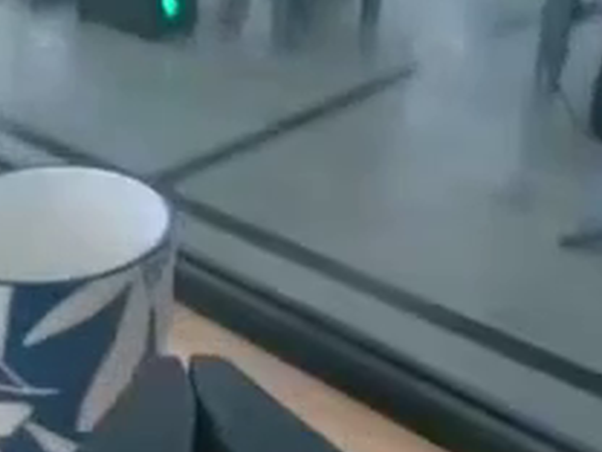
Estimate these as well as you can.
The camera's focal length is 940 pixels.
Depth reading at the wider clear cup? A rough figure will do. I can't answer that: there isn't a wider clear cup in the photo.
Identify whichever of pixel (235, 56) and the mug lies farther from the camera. My answer is pixel (235, 56).
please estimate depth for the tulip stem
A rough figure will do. This photo doesn't show any tulip stem.
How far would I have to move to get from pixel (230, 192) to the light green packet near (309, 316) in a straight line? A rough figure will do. I can't spot any light green packet.
